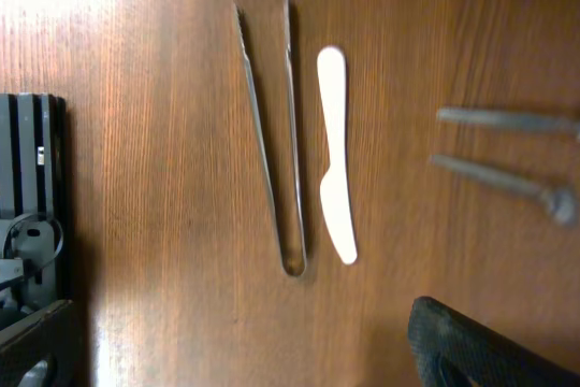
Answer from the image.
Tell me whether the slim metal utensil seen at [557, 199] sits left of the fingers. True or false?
false
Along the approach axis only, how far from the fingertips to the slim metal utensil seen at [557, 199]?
183 mm
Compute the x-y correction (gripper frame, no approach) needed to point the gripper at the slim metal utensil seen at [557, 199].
right: 256 mm, then down: 56 mm
